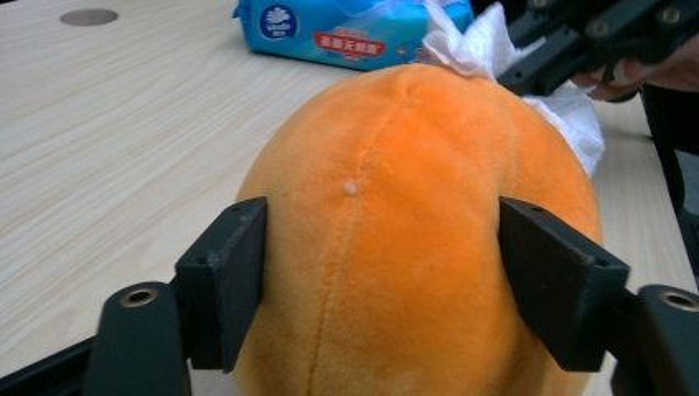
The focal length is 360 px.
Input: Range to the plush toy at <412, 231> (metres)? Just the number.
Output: 0.07
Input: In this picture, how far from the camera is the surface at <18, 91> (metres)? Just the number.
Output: 0.25
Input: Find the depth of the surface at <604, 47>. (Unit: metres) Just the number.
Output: 0.14
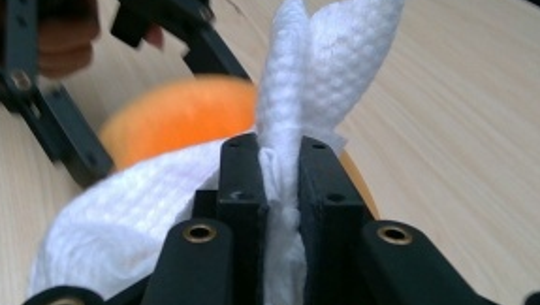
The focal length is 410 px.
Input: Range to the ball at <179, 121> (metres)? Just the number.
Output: 0.12
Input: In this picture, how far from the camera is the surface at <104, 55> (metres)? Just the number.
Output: 0.32
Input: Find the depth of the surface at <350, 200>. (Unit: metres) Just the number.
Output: 0.07
